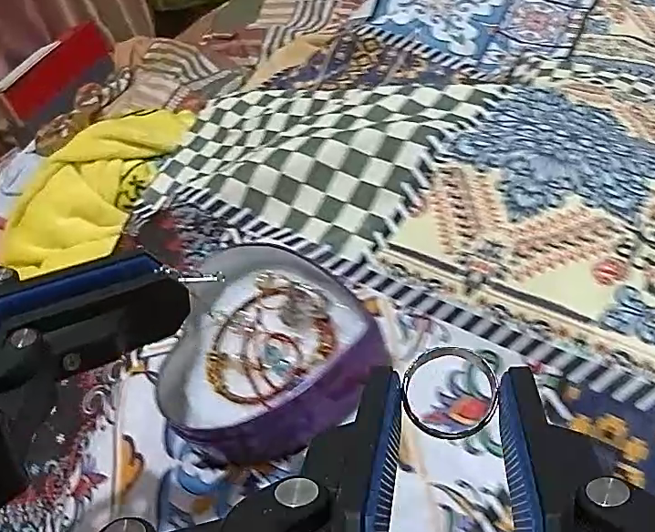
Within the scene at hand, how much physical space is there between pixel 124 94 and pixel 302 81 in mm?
491

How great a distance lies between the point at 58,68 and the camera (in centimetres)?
109.2

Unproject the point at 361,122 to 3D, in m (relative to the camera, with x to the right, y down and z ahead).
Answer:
(0.019, -0.085, 0.327)

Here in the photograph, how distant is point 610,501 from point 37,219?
559 mm

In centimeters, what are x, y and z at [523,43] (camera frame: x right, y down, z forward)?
(18.7, -22.2, 50.1)

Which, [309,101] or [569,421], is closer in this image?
[569,421]

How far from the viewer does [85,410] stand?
0.994ft

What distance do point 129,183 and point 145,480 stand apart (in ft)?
1.147

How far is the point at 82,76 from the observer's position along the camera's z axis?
3.680 ft

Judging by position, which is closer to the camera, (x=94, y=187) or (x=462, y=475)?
(x=462, y=475)

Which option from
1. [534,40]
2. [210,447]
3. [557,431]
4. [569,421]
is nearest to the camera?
[557,431]

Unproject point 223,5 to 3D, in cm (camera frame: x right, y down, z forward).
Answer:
(-24.5, -55.6, 112.3)

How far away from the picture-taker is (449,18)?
51.0 centimetres

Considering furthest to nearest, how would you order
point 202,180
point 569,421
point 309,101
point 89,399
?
point 309,101 → point 202,180 → point 89,399 → point 569,421

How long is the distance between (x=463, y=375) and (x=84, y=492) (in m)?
0.192

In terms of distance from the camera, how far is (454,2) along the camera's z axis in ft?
1.701

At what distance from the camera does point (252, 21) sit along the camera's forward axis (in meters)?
1.046

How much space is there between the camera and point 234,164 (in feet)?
1.102

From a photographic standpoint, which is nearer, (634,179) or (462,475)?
(462,475)

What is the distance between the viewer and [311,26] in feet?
3.168

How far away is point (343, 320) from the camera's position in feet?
0.789

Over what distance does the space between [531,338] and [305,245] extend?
5.15 inches

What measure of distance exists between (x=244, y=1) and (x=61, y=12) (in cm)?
86.9
